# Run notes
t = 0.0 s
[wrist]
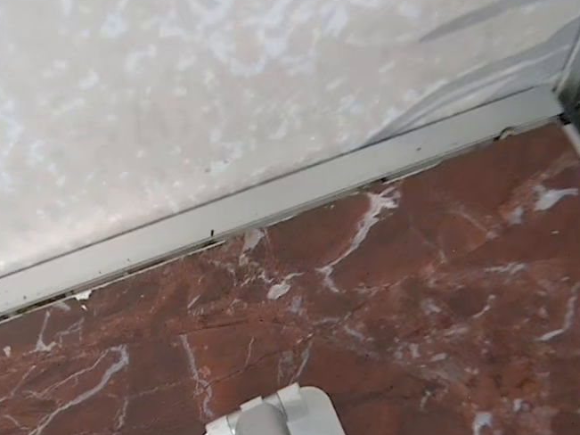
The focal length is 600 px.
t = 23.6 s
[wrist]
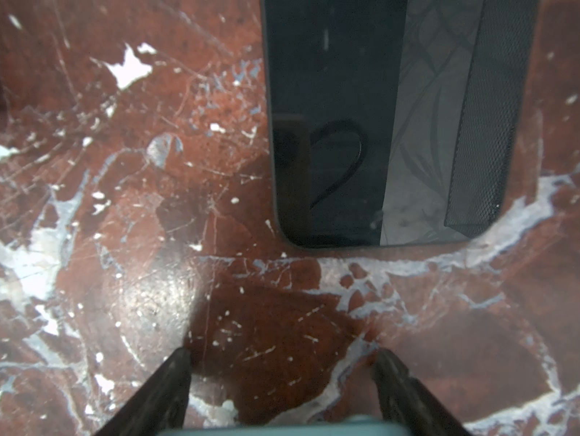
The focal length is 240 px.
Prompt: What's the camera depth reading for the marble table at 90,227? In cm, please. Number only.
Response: 8.1

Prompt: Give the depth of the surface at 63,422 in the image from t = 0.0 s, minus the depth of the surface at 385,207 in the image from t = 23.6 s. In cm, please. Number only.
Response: 20.3

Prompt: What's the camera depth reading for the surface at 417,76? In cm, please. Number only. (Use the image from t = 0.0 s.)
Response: 34.1

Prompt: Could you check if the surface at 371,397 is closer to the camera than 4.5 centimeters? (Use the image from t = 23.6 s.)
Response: Nope.

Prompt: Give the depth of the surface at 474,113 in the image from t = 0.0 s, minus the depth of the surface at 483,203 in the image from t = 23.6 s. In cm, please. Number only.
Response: 28.5

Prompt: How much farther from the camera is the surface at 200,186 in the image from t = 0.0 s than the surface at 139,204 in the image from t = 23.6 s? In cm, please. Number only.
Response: 27.1

